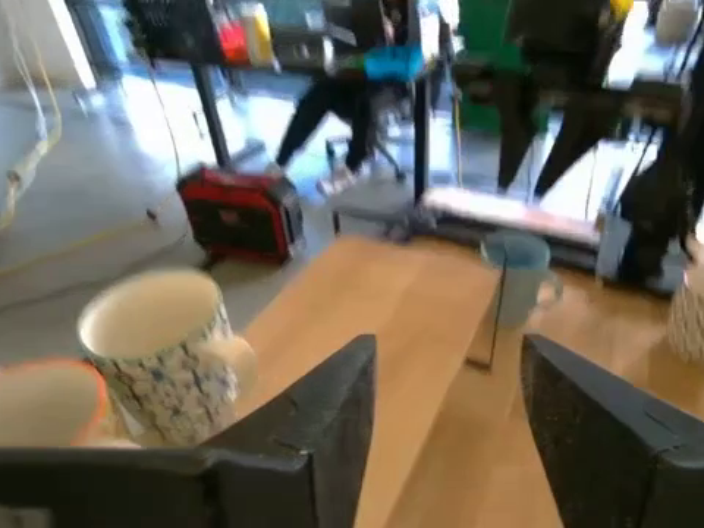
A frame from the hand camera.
<question>Compared with the blue-patterned white mug at (172, 360), which side edge of the frame is the orange-rimmed mug at (38, 405) closer to, left or right?</question>
<answer>left</answer>
<question>If I push the orange-rimmed mug at (38, 405) from its right side, will it move toward the centre or away from the centre of the photo?</question>
<answer>away from the centre</answer>
